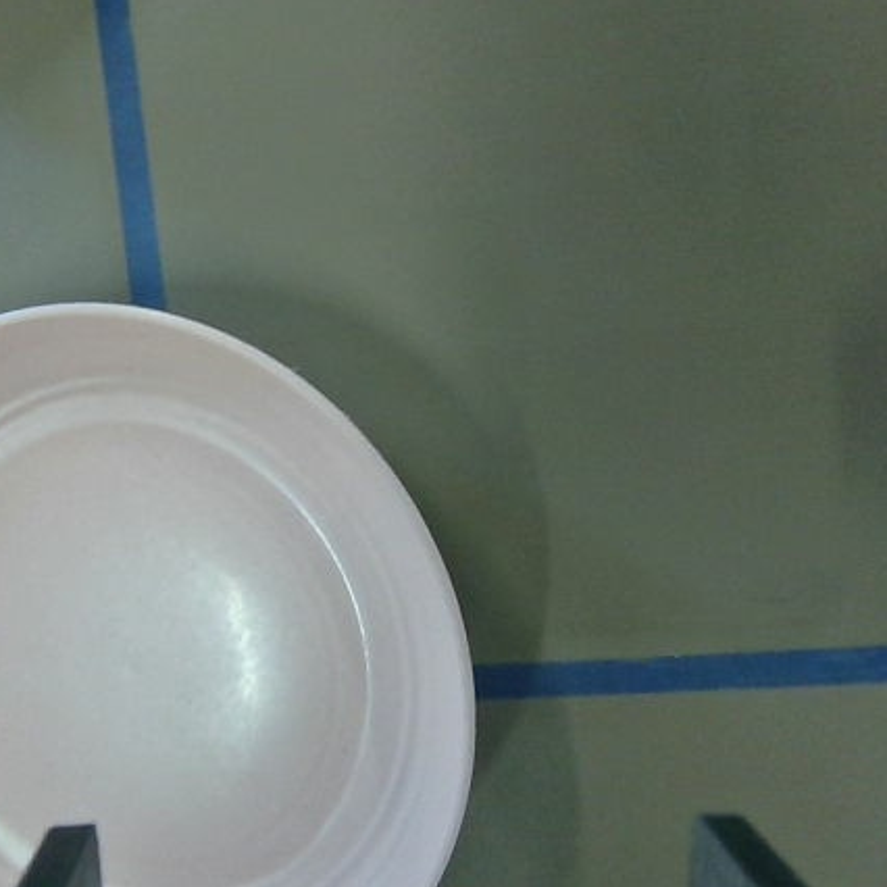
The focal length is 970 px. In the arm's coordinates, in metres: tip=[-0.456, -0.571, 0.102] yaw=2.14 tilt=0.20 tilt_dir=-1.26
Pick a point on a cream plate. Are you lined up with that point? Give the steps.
Cream plate: at (107, 579)
Spot straight below the gripper: (433, 696)
Offset right in the picture ~ -0.095 m
Offset up in the picture ~ 0.026 m
Picture right, in the arm's axes = (cos(yaw), sin(yaw)) = (cos(2.14), sin(2.14)) = (-0.539, 0.842)
Picture up, in the arm's axes = (-sin(yaw), cos(yaw)) = (-0.842, -0.539)
Move = offset right * picture right + offset up * picture up = -0.095 * (-0.539, 0.842) + 0.026 * (-0.842, -0.539) = (0.029, -0.094) m
Goal = tip + move = (-0.456, -0.571) + (0.029, -0.094) = (-0.427, -0.665) m
Length of the move = sqrt(0.029**2 + (-0.094)**2) = 0.098 m
Lined up (within 0.02 m)? 0.098 >= 0.02, so no
